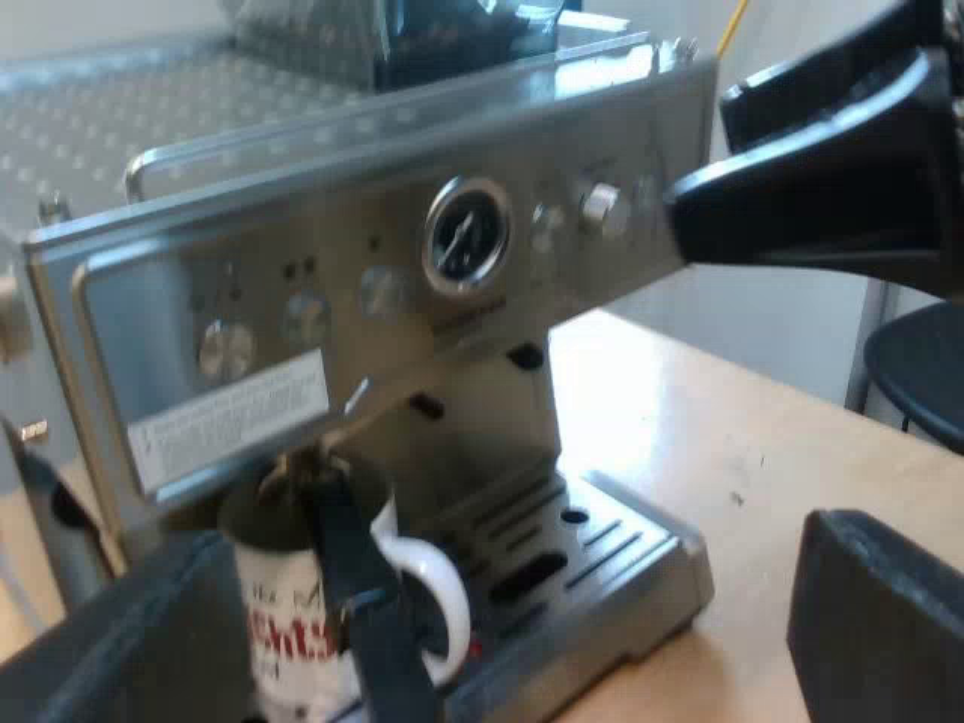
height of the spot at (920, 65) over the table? 0.362 m
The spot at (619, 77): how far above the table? 0.328 m
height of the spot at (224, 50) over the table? 0.323 m
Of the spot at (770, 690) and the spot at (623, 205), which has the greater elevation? The spot at (623, 205)
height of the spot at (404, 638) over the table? 0.194 m
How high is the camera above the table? 0.413 m
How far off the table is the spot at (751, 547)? 0.000 m
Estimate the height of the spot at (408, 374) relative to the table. 0.238 m
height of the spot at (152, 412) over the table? 0.264 m
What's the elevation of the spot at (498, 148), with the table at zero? 0.314 m
